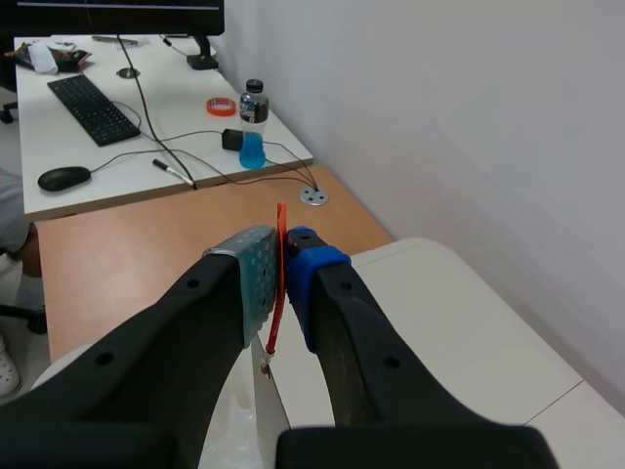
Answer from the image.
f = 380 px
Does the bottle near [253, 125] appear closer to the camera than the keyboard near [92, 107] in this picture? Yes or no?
yes
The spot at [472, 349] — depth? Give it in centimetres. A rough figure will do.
I'd estimate 46 centimetres.
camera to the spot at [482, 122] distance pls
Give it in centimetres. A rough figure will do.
Roughly 63 centimetres.
